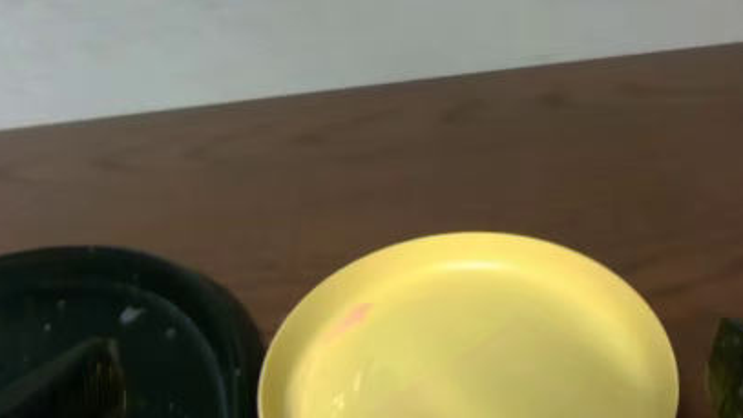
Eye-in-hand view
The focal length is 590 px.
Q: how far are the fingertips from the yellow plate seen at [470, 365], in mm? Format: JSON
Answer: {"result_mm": 210}
